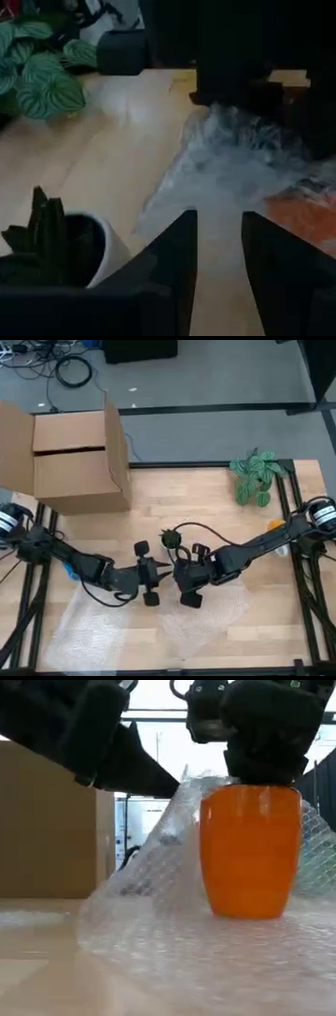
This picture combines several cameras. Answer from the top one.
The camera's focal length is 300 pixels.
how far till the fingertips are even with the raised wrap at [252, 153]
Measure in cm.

3.8 centimetres.

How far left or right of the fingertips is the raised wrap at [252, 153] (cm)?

Right by 1.9 centimetres.

